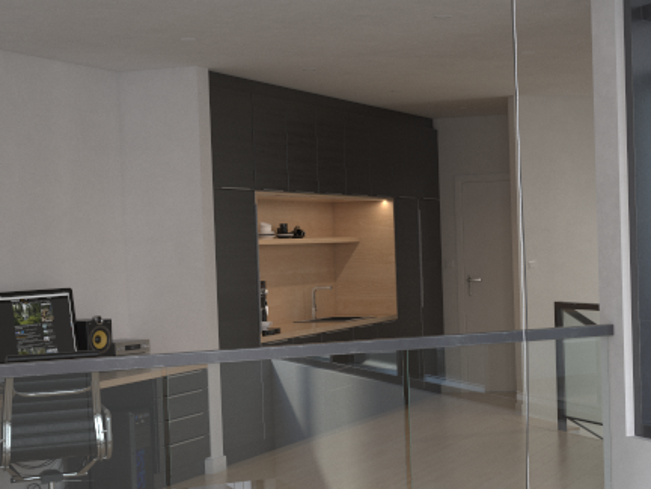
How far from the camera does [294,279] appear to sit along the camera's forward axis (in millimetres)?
11548

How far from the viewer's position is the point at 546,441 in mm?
5828

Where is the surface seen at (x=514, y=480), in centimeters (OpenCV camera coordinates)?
(83, 103, 577)

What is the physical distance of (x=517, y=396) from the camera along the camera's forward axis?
19.0ft

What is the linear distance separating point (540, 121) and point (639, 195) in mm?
5518

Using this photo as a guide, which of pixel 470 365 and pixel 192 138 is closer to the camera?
pixel 470 365

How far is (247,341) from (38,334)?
5.91 ft

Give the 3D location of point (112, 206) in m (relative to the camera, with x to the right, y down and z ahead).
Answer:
(-1.40, -0.25, 9.15)

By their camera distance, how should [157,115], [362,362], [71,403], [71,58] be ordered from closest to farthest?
[71,403] → [362,362] → [71,58] → [157,115]

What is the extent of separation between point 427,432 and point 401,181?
676cm

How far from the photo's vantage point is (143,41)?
7927mm

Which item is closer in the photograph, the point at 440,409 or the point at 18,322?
the point at 440,409

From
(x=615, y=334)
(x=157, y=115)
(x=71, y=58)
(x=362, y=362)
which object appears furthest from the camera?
(x=157, y=115)

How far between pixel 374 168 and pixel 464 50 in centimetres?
328

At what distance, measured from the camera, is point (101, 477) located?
517 centimetres

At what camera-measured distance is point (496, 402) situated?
575 cm

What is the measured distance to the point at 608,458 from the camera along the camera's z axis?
5.94 m

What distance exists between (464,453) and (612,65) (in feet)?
6.03

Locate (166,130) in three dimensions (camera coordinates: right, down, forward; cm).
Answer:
(-104, -75, 912)

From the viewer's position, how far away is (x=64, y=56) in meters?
8.50

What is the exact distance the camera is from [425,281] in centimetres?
1273

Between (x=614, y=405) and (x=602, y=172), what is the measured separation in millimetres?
1057

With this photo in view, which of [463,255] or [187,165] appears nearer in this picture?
[187,165]
